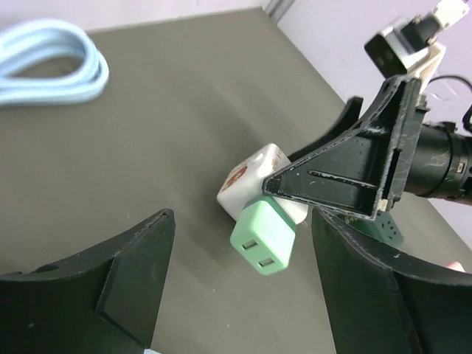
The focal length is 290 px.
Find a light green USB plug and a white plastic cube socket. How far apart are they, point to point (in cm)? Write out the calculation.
Light green USB plug: pixel (262, 236), depth ≈ 19.1 cm
White plastic cube socket: pixel (241, 187), depth ≈ 22.5 cm
Offset in the image plane ≈ 3.4 cm
Depth offset = 22.5 − 19.1 = 3.4 cm
Distance = √(offset in the image plane² + depth offset²) = √(3.4² + 3.4²) = 4.8 cm
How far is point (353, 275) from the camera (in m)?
0.091
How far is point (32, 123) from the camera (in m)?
0.206
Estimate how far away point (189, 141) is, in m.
0.284
